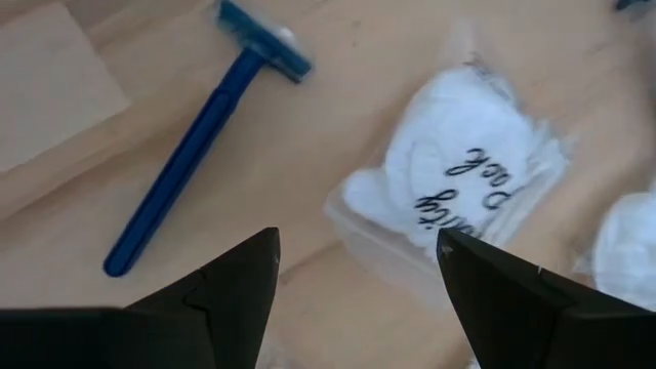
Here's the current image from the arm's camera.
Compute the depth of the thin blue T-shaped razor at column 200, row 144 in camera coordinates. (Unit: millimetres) 124 mm
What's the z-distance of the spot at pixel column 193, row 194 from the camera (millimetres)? 138 mm
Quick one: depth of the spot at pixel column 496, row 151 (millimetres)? 138 mm
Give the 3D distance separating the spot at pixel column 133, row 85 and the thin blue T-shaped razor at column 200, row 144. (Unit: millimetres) 35 mm
